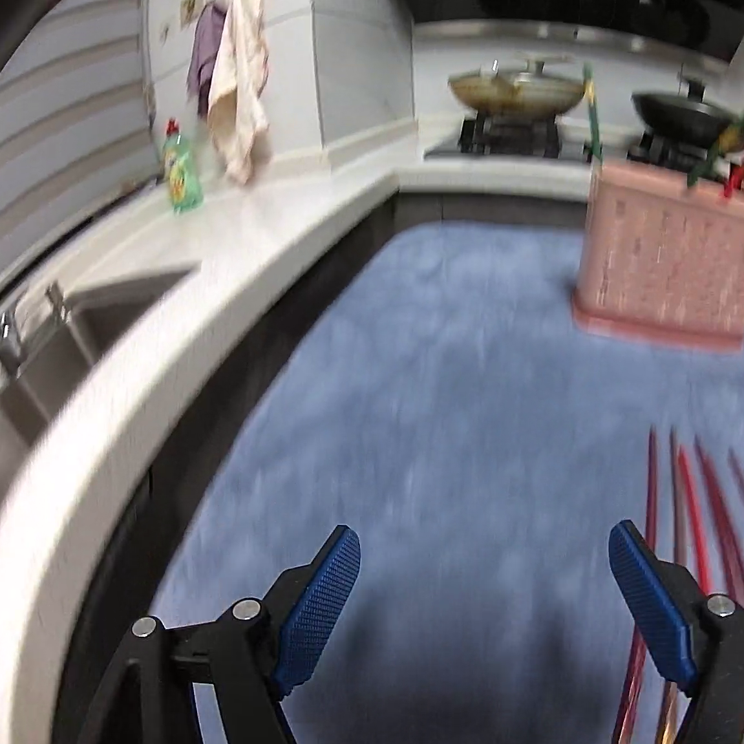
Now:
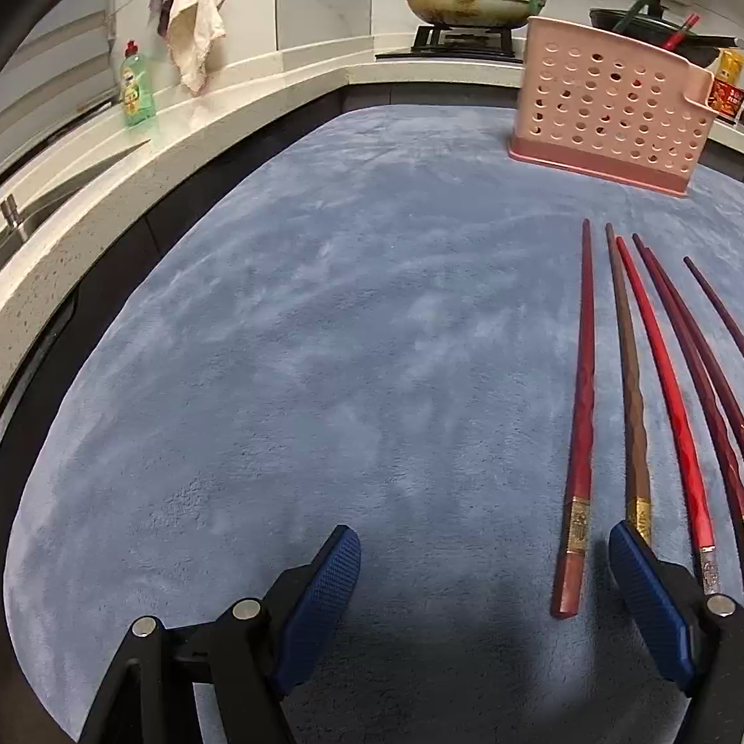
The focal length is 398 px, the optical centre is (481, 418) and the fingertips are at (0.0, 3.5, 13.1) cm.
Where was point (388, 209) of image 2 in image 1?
[464, 427]
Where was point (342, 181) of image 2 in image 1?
[412, 372]
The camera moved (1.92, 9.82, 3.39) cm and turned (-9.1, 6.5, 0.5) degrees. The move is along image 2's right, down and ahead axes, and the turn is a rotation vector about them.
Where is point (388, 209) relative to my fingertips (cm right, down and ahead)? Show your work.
In image 1: (464, 427)
Lens distortion: too large to triangulate
Depth by eye ≈ 22.6 cm
Right of the camera ≈ -6.0 cm
Down from the camera ≈ -13.5 cm
From the fingertips = (right, down, depth) - fingertips = (-6.0, -13.5, 22.6) - (0.0, 3.5, 13.1) = (-6.0, -17.0, 9.5) cm
Between the fingers? no
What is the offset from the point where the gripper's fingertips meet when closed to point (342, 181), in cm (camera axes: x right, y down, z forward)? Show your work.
In image 1: (412, 372)
Lens distortion: too large to triangulate
Depth by eye ≈ 24.9 cm
Right of the camera ≈ -10.5 cm
Down from the camera ≈ -17.9 cm
From the fingertips = (right, down, depth) - fingertips = (-10.5, -17.9, 24.9) - (0.0, 3.5, 13.1) = (-10.5, -21.4, 11.8) cm
Between the fingers? no
